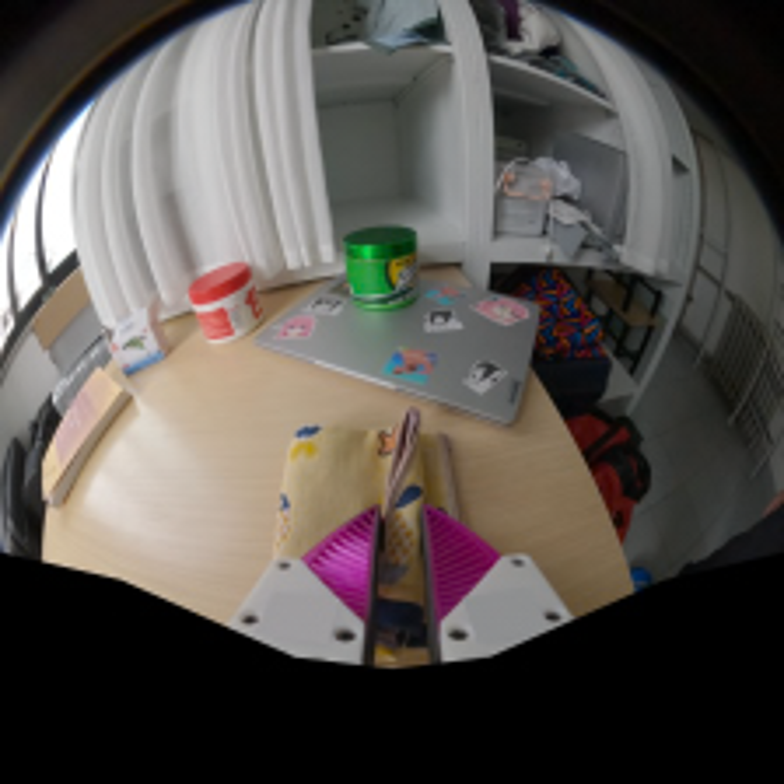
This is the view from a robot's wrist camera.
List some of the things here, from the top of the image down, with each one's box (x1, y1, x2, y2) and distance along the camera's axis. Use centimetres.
1. clear plastic bin: [494, 161, 550, 234]; 46.8 cm
2. green jar: [343, 228, 420, 312]; 33.4 cm
3. white jar with red lid: [189, 262, 262, 343]; 34.4 cm
4. colorful patterned bag: [514, 270, 606, 360]; 65.0 cm
5. silver laptop: [256, 276, 539, 424]; 30.5 cm
6. red backpack: [567, 410, 651, 542]; 80.8 cm

